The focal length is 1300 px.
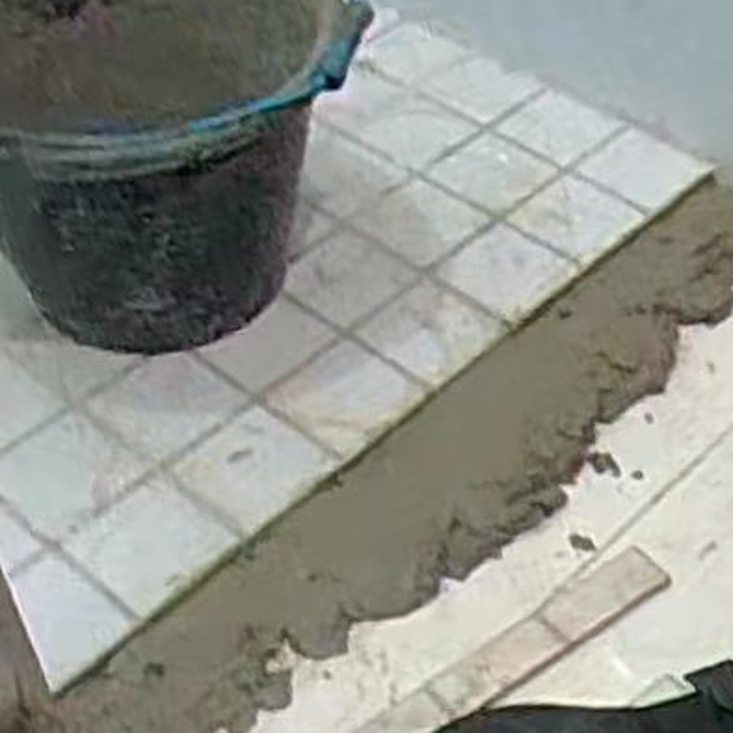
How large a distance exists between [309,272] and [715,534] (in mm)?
336

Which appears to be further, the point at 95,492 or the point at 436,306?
the point at 436,306

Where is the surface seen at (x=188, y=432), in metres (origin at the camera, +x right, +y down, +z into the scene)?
(-0.111, 0.042, 0.826)

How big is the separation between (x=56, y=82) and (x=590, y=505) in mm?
475

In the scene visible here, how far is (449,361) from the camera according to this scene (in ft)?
2.880

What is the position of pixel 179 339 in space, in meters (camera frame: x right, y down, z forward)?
(-0.123, -0.017, 0.876)

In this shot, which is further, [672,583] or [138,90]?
[138,90]

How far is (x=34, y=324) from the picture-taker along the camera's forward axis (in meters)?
0.907

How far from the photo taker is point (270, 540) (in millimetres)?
782

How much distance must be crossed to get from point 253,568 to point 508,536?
156mm

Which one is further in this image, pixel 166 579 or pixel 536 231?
pixel 536 231

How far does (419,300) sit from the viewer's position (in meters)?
0.908

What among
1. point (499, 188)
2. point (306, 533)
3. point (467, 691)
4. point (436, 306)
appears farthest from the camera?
point (499, 188)

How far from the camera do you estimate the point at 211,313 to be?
864 mm

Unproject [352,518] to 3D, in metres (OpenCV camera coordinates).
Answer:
(-0.009, 0.093, 0.796)

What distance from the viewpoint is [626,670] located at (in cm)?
73.1

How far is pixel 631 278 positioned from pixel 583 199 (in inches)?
3.08

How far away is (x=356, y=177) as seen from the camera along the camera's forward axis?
1.012 m

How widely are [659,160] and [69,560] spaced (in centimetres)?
55.3

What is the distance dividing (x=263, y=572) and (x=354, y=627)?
0.066m

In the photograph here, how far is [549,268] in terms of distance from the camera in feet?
3.068

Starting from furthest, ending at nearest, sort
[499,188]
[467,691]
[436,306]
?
[499,188]
[436,306]
[467,691]

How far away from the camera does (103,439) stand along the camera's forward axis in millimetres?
833
